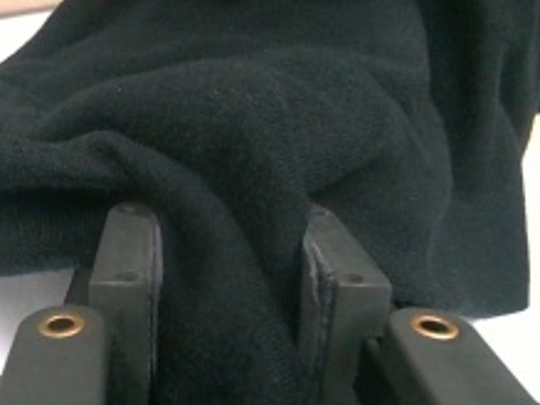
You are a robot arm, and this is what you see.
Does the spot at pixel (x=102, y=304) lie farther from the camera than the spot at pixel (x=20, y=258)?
No.

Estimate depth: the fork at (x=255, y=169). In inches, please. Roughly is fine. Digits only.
Can't see any fork.

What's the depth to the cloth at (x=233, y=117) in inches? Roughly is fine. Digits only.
4

